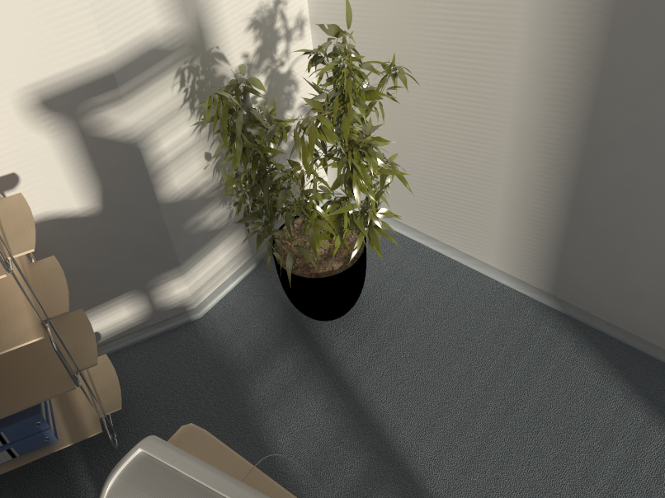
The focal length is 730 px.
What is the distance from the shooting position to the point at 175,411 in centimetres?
250

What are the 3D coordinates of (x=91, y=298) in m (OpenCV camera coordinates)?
(-0.81, 0.17, 2.51)

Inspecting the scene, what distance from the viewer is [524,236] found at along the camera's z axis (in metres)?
2.56

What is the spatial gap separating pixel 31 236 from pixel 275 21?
108cm

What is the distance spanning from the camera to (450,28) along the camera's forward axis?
219cm

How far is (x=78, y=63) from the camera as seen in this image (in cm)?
195

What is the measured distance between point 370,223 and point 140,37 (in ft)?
2.88

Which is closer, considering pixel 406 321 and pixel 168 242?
pixel 168 242

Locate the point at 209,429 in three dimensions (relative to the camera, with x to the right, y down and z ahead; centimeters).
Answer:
(-40, 59, 244)

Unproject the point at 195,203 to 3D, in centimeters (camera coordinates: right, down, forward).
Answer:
(-46, -16, 251)

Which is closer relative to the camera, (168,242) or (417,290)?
(168,242)

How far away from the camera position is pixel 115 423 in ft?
8.16

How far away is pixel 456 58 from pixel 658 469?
1.41 m

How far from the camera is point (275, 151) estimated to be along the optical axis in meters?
2.22

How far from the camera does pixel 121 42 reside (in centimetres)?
199

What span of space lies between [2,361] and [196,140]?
888 mm

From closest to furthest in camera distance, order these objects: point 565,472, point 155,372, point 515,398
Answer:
point 565,472 → point 515,398 → point 155,372

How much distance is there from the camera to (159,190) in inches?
92.3

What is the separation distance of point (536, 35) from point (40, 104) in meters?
1.37

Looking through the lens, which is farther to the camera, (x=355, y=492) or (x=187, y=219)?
(x=187, y=219)

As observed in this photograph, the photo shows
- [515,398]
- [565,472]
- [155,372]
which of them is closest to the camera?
[565,472]

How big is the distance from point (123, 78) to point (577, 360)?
5.65ft

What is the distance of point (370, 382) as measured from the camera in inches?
98.8
